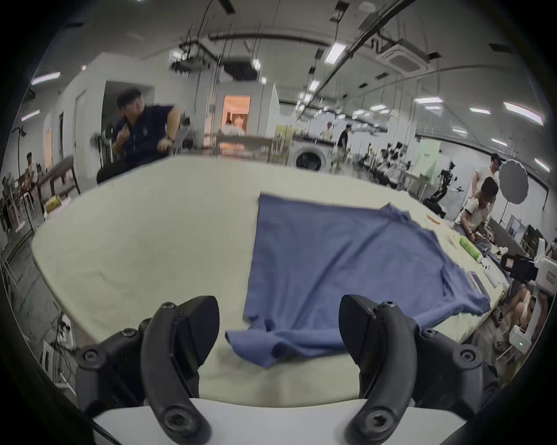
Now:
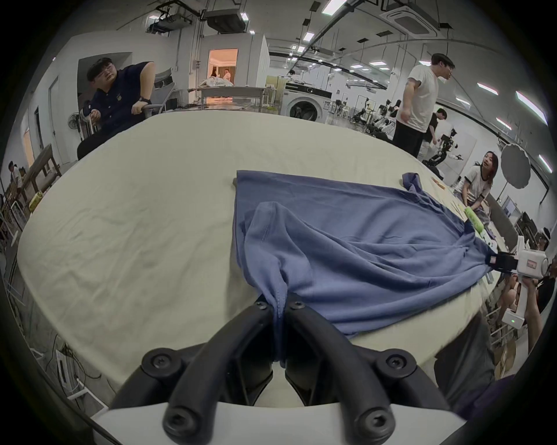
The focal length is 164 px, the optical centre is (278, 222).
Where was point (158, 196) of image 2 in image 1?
[183, 229]
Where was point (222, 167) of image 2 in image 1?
[233, 212]
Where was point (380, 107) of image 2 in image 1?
[382, 150]
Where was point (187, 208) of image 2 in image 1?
[206, 241]
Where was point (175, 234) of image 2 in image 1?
[197, 258]
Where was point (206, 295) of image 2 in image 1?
[217, 300]
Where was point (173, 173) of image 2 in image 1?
[195, 213]
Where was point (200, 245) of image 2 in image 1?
[215, 267]
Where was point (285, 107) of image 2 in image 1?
[292, 157]
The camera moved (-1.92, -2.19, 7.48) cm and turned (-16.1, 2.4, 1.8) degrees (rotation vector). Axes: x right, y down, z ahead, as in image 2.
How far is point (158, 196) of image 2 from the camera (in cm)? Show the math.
In image 1: (183, 229)
Lens distortion: too large to triangulate
Depth by eye ≈ 22.5 cm
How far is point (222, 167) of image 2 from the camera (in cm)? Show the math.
In image 1: (233, 212)
Lens distortion: small
Corrected for the turn = (233, 212) rotated by (16.1, -2.4, -1.8) degrees = (222, 165)
Disparity in y = 165 − 167 = -2 px, too small to triangulate
Depth by eye ≈ 31.3 cm
